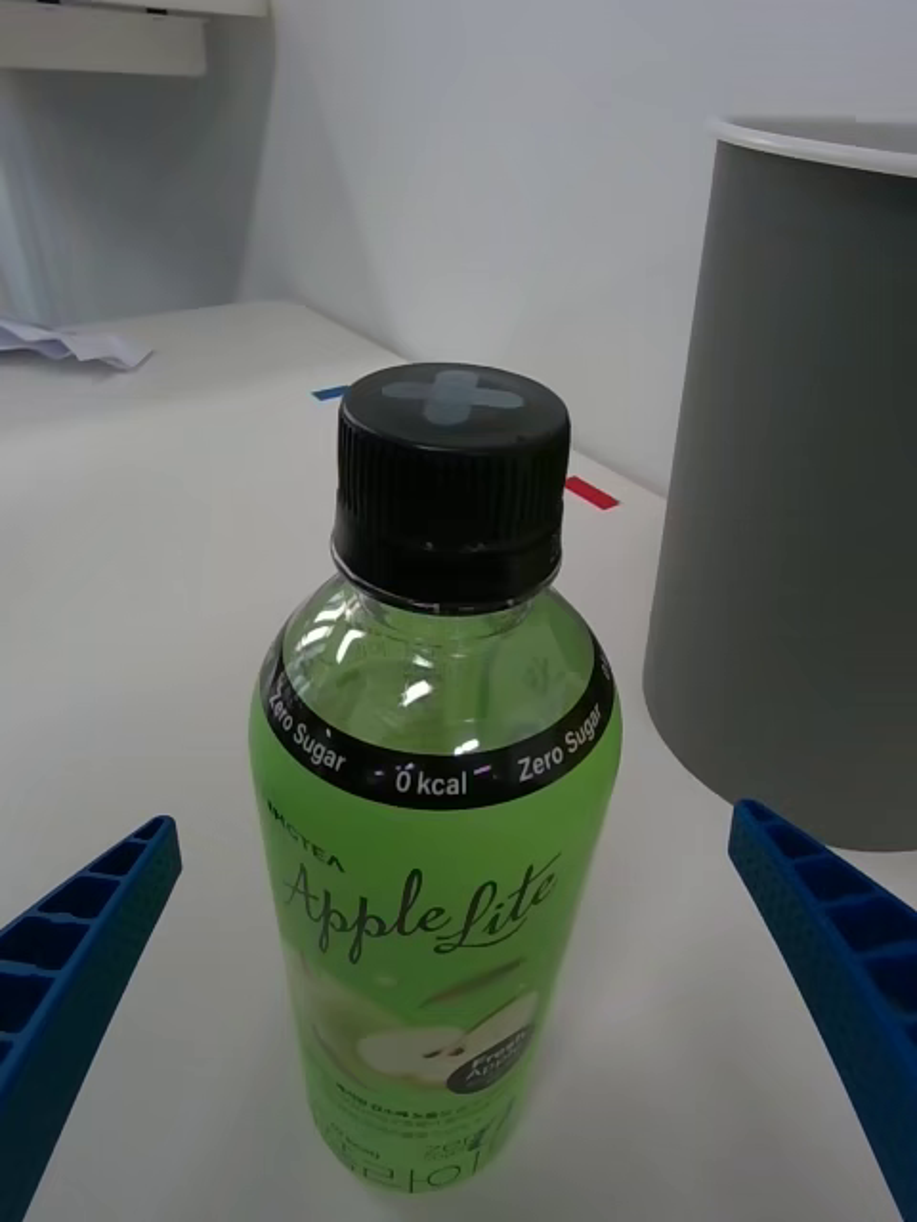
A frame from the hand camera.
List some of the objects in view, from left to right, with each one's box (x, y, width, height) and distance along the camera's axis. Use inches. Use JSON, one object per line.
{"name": "white crumpled paper", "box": [0, 317, 153, 53], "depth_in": 25.1}
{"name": "green plastic bottle", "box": [250, 365, 371, 828], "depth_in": 4.0}
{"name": "blue tape", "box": [311, 386, 37, 15], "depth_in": 24.6}
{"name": "red tape", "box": [565, 475, 56, 35], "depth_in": 20.3}
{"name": "gray cylindrical bin", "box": [644, 120, 273, 730], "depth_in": 10.3}

